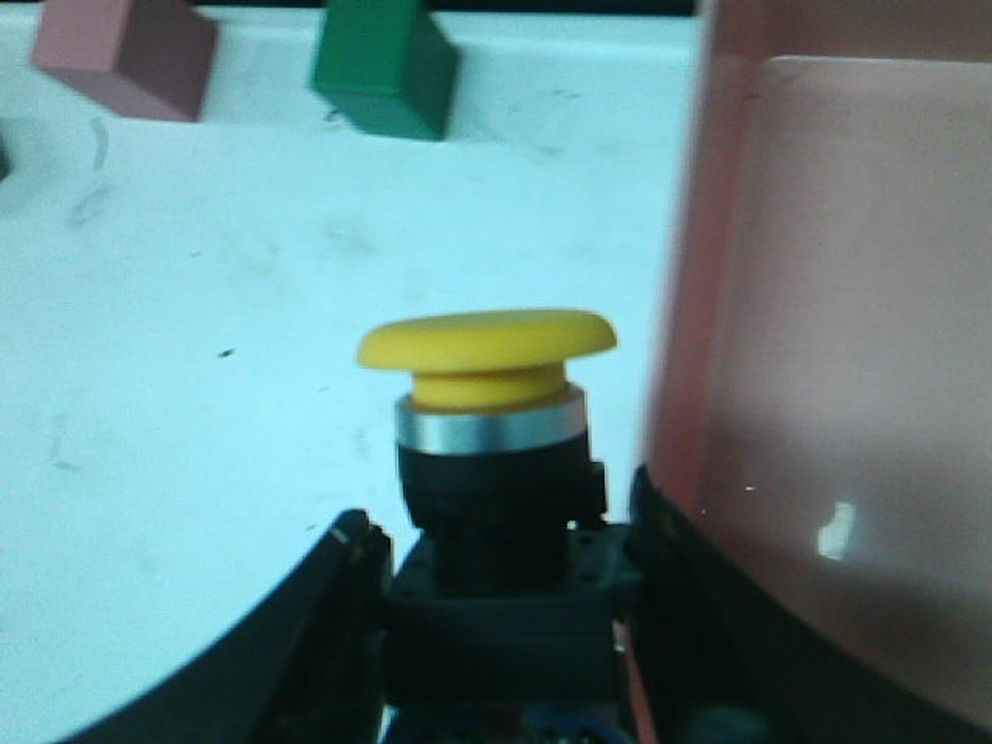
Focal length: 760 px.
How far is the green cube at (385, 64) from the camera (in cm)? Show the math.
Physical span ~ 6.5 cm
Opposite edges: (318, 53), (454, 77)
Apparent span = sqrt((454 - 318)**2 + (77 - 53)**2) = 138 px
Distance from the camera = focal length * physical span / apparent span = 760 * 6.5 / 138 = 35.8 cm
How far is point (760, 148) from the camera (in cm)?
32.7
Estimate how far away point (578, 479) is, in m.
0.102
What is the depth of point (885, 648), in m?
0.280
